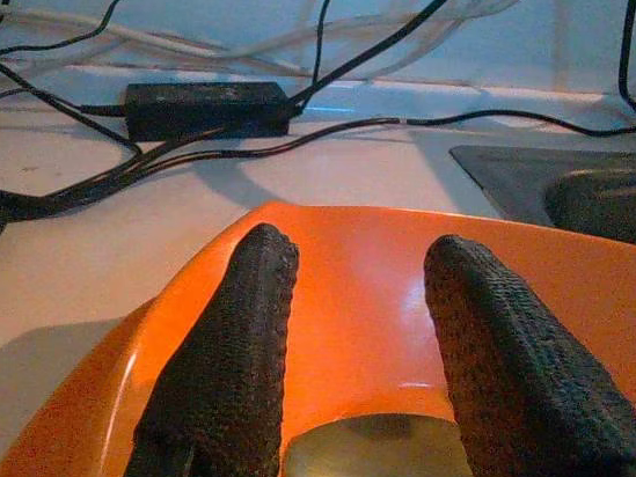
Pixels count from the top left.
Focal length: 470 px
what depth is point (349,44) at
Approx. 412mm.

please estimate depth for point (124,279)
Approx. 245mm.

Which lies at a shorter distance from the camera: point (172,1) or point (512,39)?
Point (172,1).

Range to point (441,144)?
Approx. 432mm.

